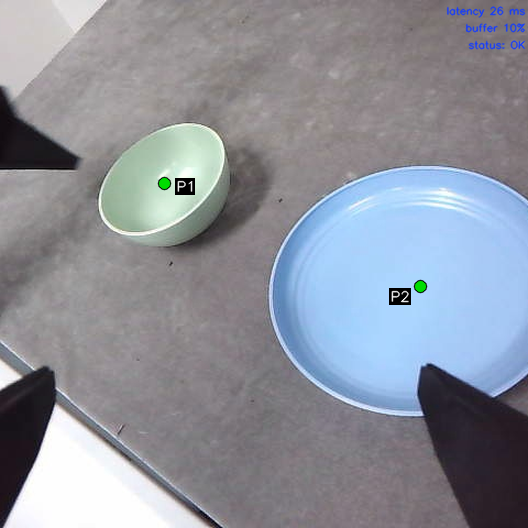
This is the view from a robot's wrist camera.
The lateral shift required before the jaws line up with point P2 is 5.4 inches to the right.
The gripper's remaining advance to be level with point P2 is 9.2 inches.
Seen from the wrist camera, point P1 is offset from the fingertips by 3.1 inches to the left.
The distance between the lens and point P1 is 21.1 inches.
